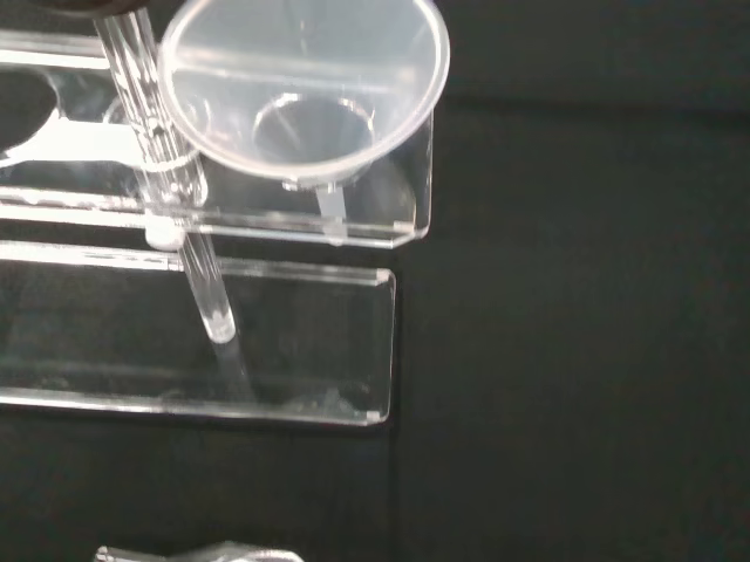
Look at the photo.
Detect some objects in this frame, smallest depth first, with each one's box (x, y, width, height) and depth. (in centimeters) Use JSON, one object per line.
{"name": "clear plastic object", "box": [95, 9, 141, 336], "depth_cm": 24.6}
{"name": "clear plastic funnel", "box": [159, 0, 290, 187], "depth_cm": 25.4}
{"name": "clear acrylic rack", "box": [0, 0, 449, 426], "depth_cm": 41.5}

